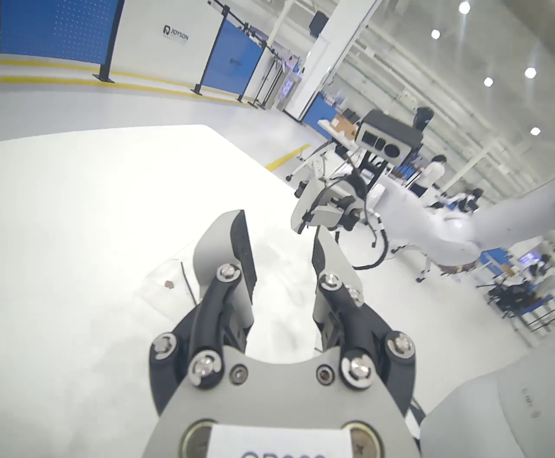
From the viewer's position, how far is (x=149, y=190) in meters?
0.387

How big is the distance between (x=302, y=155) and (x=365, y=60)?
10.420 ft

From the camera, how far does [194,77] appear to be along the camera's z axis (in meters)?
2.909

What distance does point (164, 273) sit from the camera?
0.292 metres

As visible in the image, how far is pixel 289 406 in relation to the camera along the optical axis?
0.167 ft

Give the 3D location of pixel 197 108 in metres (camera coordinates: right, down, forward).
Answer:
(-1.186, -1.674, 2.800)

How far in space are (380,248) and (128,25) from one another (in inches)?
145.07

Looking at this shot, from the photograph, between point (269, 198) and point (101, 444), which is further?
point (269, 198)

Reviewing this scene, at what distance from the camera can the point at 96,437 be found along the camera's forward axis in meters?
0.150

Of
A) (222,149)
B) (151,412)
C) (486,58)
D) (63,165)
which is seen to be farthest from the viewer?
(486,58)

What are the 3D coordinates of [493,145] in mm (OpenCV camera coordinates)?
(4926, -1951, 4472)

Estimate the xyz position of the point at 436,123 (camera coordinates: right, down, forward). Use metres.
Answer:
(3.857, -2.649, 4.996)

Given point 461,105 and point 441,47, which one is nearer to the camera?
point 441,47

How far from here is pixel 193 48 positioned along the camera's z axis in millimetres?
2537

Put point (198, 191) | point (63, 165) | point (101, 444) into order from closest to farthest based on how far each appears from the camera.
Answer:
1. point (101, 444)
2. point (63, 165)
3. point (198, 191)

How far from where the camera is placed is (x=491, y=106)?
404.4 cm

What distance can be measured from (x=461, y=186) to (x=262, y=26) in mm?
5975

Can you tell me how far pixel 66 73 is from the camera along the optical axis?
5.041 ft

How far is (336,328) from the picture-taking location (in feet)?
0.244

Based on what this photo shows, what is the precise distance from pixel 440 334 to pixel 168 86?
171.11 inches

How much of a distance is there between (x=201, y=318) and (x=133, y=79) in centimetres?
307.0

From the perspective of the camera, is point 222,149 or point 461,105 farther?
point 461,105

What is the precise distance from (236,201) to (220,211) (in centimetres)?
7.7
